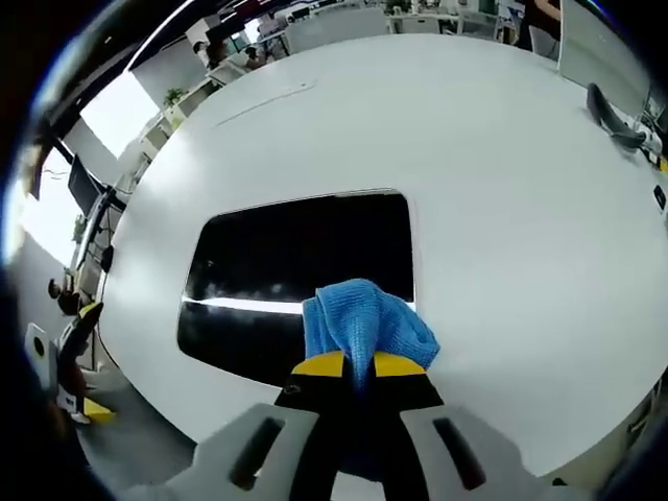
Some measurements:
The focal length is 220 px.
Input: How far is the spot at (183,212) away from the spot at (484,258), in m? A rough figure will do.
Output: about 0.38m
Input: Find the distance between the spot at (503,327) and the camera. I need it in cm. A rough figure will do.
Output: about 11cm
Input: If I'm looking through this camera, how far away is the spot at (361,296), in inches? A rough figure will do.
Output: about 4in
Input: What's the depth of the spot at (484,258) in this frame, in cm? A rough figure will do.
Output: about 14cm
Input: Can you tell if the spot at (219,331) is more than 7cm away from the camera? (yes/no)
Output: yes
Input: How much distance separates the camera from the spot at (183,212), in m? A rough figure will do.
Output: about 0.27m
